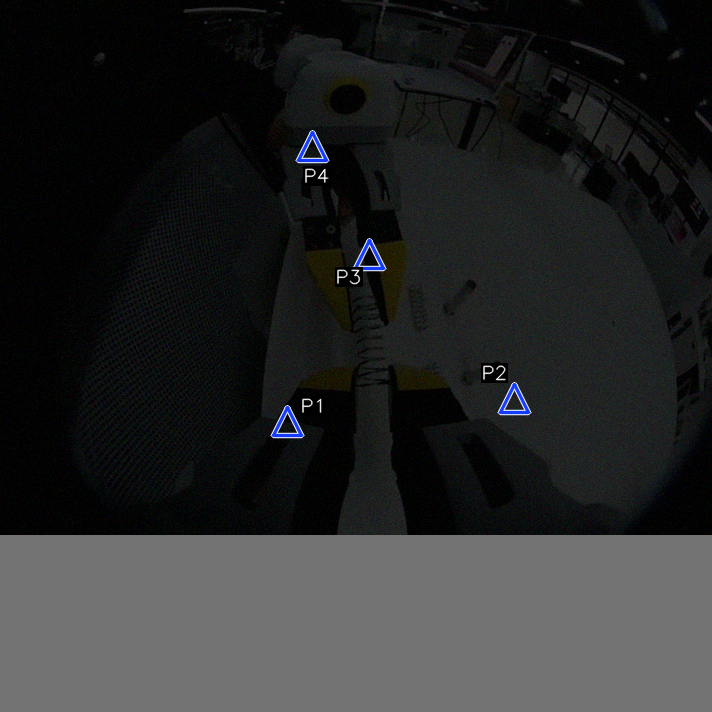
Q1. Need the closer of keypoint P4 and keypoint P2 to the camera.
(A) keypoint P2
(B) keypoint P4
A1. (B) keypoint P4

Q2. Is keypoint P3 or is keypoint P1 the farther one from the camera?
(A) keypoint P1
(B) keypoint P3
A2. (B) keypoint P3

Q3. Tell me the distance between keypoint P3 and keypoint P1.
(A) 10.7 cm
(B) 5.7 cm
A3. (A) 10.7 cm

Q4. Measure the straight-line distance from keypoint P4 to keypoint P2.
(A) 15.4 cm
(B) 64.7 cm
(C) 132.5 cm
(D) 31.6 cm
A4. (D) 31.6 cm

